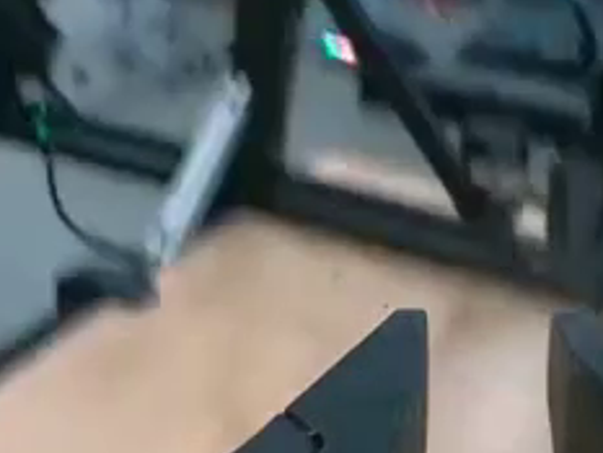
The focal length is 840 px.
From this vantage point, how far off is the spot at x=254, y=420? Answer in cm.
About 46.1 centimeters

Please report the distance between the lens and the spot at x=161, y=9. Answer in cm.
About 378.9 centimeters

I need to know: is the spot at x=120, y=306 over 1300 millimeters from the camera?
No

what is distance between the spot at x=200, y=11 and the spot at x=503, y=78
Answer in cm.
About 307.2 centimeters

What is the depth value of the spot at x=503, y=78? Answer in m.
About 0.993 meters

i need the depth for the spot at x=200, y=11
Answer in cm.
About 387.9 centimeters

